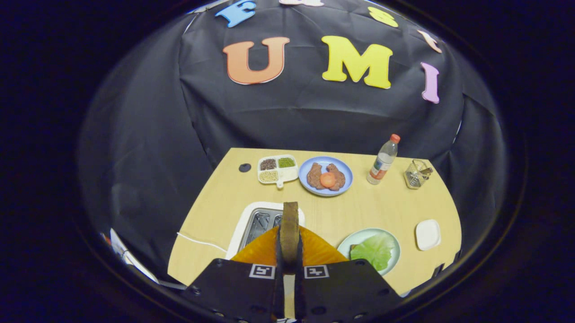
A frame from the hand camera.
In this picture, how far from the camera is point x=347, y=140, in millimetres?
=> Roughly 753 mm from the viewpoint.
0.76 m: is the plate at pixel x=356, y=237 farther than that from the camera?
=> no
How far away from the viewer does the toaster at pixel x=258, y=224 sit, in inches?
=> It's roughly 9.9 in from the lens.
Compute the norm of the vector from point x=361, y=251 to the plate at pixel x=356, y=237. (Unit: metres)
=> Estimated: 0.053 m.
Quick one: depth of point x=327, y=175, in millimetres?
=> Looks like 517 mm.
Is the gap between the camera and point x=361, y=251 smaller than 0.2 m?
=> no
